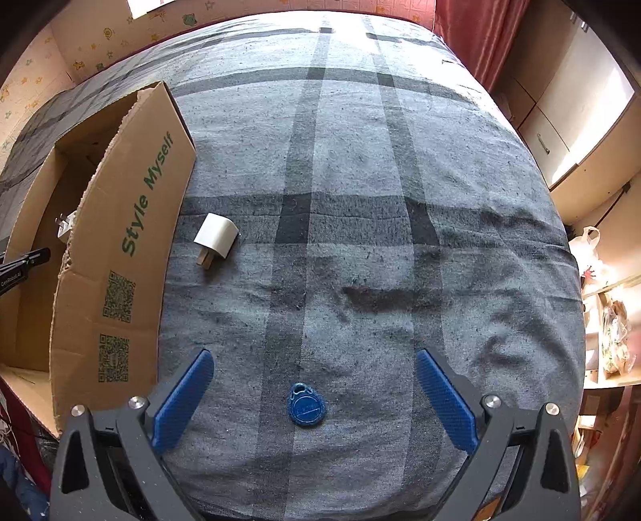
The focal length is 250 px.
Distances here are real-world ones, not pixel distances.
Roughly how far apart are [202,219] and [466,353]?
267 mm

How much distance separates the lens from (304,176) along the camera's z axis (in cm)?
22.9

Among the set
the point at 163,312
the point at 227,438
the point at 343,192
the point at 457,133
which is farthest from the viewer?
the point at 457,133

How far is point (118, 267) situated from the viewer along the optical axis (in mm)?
134

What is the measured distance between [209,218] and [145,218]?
58mm

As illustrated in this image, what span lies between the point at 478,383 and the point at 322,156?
0.263 m

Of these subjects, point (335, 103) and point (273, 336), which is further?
point (335, 103)

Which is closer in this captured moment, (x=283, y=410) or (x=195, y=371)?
(x=195, y=371)

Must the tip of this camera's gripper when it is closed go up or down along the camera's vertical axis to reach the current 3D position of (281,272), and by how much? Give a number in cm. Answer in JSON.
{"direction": "up", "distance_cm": 4.1}

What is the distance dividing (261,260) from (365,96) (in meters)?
0.284

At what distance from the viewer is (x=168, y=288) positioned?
19.6 centimetres

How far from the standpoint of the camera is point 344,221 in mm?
211

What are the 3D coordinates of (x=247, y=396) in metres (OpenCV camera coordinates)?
(-0.052, 0.090, 0.167)

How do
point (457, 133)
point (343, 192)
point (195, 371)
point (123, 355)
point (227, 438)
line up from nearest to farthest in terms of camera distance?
1. point (195, 371)
2. point (123, 355)
3. point (227, 438)
4. point (343, 192)
5. point (457, 133)

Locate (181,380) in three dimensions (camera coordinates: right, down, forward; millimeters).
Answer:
(-52, 40, 80)

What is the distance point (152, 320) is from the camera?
0.571 feet

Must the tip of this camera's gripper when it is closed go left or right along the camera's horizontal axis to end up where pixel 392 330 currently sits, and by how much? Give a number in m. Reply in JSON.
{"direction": "right", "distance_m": 0.058}

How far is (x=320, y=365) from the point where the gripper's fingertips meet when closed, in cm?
5.4

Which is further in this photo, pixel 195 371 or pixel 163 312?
pixel 163 312

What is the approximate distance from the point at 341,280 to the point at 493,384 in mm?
166

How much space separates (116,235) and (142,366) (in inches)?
4.08

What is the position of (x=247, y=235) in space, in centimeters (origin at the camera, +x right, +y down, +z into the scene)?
(-6.1, -3.8, 21.2)

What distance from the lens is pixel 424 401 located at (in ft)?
0.533

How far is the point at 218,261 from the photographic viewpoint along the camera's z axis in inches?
8.09

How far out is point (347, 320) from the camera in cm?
18.8

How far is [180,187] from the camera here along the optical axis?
0.705 ft

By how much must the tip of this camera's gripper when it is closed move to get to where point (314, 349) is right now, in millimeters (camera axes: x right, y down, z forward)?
(-2, 17, 50)
